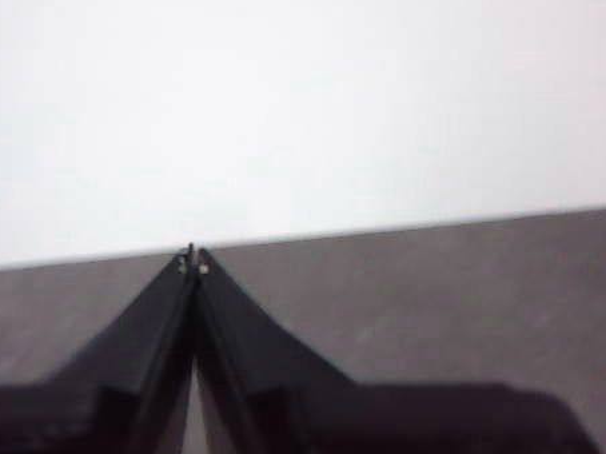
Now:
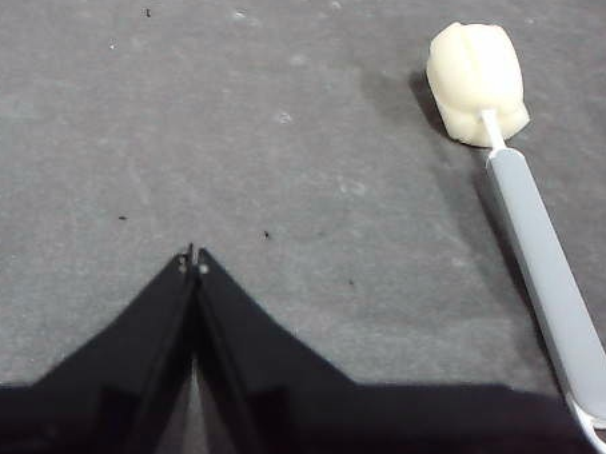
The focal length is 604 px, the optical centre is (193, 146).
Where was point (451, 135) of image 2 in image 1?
out of view
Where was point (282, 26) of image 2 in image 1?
hidden
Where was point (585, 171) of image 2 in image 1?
out of view
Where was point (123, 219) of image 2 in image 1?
out of view
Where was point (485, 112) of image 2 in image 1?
out of view
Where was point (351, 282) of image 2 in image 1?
out of view
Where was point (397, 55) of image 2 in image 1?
hidden
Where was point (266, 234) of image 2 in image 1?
out of view
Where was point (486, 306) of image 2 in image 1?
out of view
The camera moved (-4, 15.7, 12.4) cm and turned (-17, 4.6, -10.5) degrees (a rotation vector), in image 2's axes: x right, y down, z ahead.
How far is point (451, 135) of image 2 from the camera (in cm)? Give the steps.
Match in image 1: out of view, so can't triangulate
Depth ≈ 38.3 cm
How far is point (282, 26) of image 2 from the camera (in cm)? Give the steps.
Match in image 1: hidden, so can't triangulate
Depth ≈ 49.9 cm
